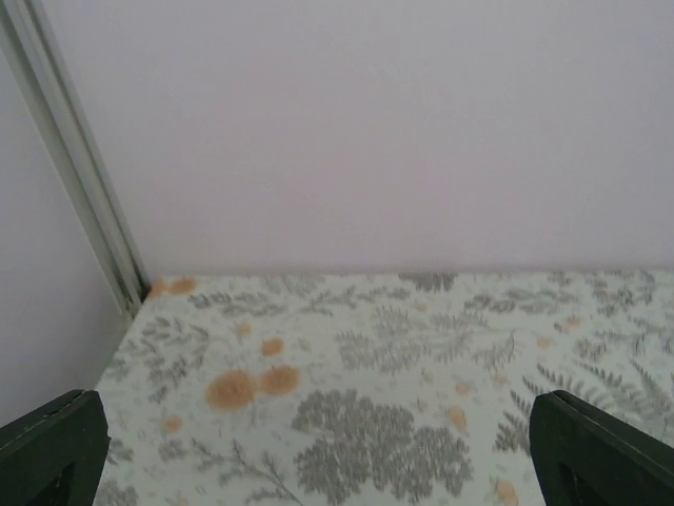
**Estimate the true distance between the spot at 135,330 and the spot at 575,382. Use inches. Digits only.**
15.4

**hey which is further back, the spot at 575,382 or the spot at 273,179**
spot at 273,179

**Has the spot at 135,330 got more than 40 in of space between it and the camera? (Y/N)**
N

**How far does the camera sit from the spot at 378,63, in inches? Digits only.**
14.1

**So how far is the spot at 502,177 from the spot at 378,63, in inches? Digits only.**
6.0

**What's the z-distance of the spot at 192,222 from the camera, in inches? Digits only.**
18.2

**what is distance of the spot at 666,62 to the camera
Use inches. Digits only.**
13.7

